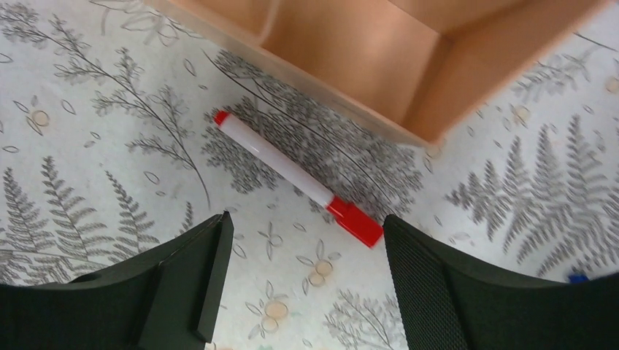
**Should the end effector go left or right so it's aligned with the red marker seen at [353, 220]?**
right

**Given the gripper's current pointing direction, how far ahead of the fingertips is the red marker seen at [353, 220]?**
0.3 in

